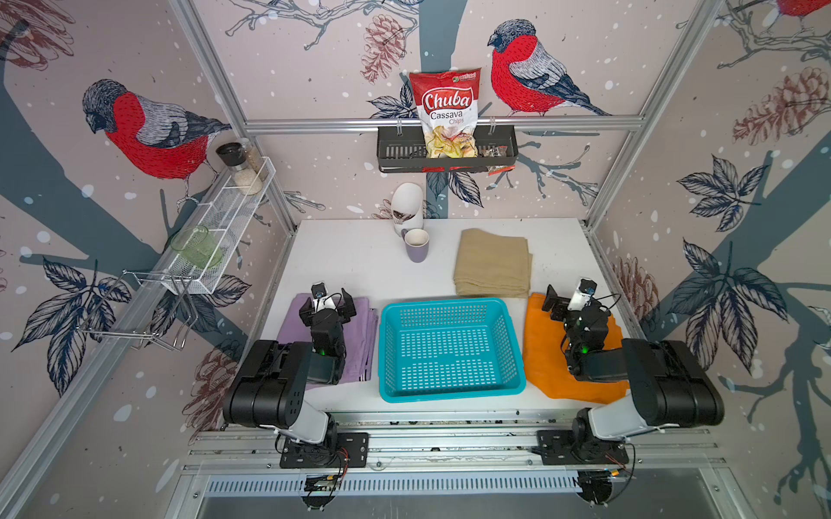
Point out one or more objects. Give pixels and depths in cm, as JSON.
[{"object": "folded orange long pants", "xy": [546, 363], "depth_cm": 86.1}, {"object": "folded beige long pants", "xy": [487, 264], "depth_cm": 108.1}, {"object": "folded purple long pants", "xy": [362, 332], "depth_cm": 91.5}, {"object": "wire hook rack", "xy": [161, 307], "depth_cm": 68.9}, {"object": "white ceramic mug", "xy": [407, 202], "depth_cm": 115.4}, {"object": "green glass cup", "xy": [195, 243], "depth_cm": 72.3}]
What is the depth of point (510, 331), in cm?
84.1
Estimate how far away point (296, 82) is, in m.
0.875
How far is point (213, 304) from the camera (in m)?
0.850
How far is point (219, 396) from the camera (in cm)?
85.8
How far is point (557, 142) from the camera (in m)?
1.044
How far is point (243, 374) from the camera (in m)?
0.476
